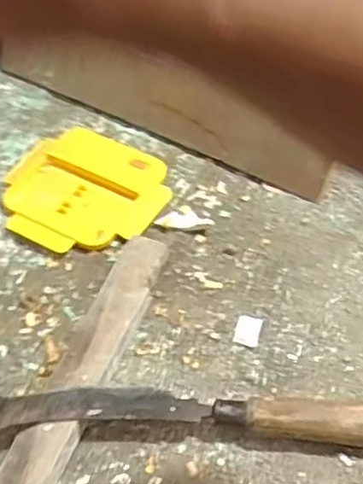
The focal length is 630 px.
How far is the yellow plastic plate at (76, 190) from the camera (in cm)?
81.4
